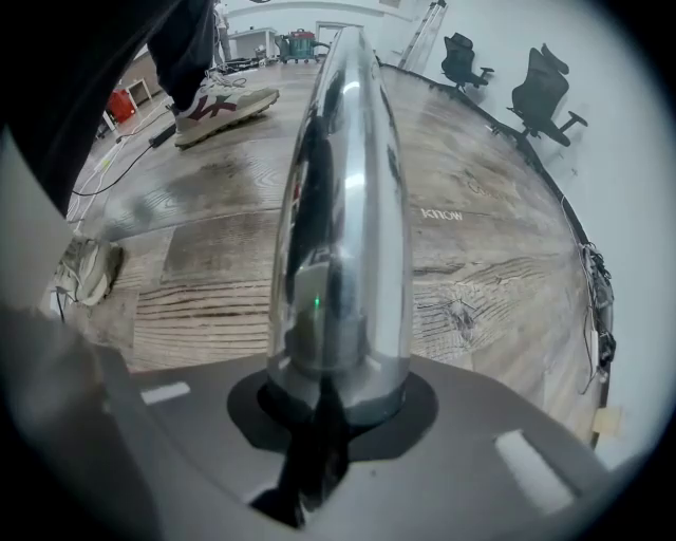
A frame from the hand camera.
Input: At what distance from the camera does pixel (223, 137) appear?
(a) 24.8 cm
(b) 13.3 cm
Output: a
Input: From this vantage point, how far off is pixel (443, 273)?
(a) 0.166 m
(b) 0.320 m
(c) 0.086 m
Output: a
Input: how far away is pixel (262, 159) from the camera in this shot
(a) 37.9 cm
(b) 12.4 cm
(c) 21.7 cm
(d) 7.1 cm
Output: c
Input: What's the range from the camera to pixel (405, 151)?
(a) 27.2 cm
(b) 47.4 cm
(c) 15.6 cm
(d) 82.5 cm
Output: a
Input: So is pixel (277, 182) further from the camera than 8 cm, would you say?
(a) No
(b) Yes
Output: b
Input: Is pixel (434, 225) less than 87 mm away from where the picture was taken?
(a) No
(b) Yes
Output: a
